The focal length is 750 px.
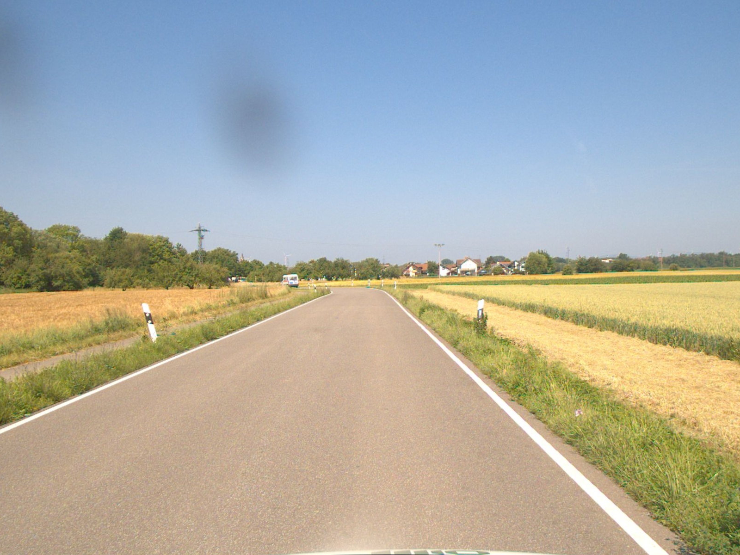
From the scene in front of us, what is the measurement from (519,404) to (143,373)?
689 centimetres

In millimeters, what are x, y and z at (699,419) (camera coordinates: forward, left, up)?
(9126, -4066, -1671)

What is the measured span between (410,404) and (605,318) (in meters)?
19.0

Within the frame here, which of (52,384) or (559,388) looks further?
(52,384)

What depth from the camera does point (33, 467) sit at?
253 inches

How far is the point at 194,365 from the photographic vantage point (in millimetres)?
13689

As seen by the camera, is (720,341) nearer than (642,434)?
No

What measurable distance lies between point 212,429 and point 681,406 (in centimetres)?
667

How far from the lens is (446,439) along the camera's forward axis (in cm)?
701

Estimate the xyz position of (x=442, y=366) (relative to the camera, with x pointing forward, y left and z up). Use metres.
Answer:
(12.73, -1.24, -1.45)

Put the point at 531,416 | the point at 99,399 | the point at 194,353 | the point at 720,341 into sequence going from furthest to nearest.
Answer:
the point at 720,341, the point at 194,353, the point at 99,399, the point at 531,416

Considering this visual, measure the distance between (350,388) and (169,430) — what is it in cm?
313

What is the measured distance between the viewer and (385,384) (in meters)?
10.6

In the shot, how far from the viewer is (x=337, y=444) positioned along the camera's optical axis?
6797 mm

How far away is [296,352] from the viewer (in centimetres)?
1523

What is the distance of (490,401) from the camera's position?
916cm

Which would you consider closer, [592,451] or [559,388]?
[592,451]

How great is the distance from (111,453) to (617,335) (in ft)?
66.2

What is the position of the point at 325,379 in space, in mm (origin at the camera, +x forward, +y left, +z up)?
(11029, 656, -1430)

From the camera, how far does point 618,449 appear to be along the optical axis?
6168 millimetres

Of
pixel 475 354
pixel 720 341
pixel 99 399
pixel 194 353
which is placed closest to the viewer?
pixel 99 399

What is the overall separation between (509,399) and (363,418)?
2.26 meters

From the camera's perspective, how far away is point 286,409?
337 inches
